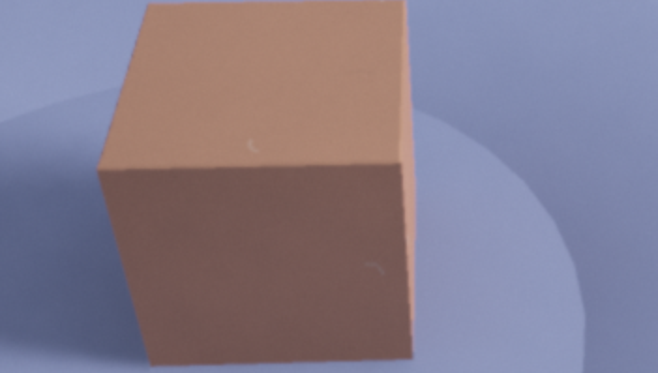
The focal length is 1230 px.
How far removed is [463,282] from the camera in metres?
0.206

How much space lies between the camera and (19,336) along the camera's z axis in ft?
0.675

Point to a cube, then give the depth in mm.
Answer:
(267, 182), 171 mm

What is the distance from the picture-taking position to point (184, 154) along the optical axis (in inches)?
6.77

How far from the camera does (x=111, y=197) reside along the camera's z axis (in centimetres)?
17.5

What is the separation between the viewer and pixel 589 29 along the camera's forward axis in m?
0.244

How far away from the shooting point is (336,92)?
18.0 centimetres
